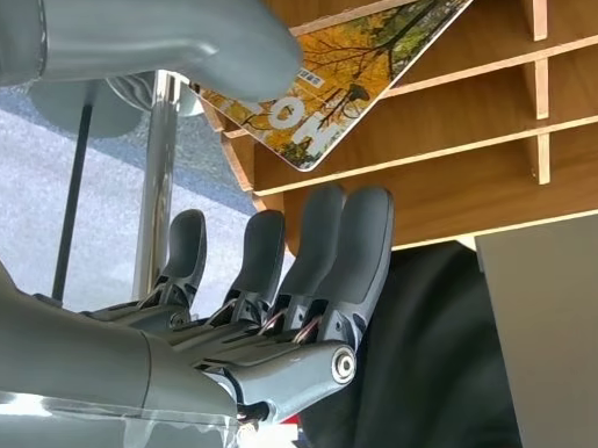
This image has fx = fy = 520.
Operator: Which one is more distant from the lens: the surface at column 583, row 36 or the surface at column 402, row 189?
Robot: The surface at column 402, row 189.
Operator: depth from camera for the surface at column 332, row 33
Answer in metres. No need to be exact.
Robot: About 0.15 m.
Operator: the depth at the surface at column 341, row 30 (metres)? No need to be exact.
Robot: About 0.15 m.
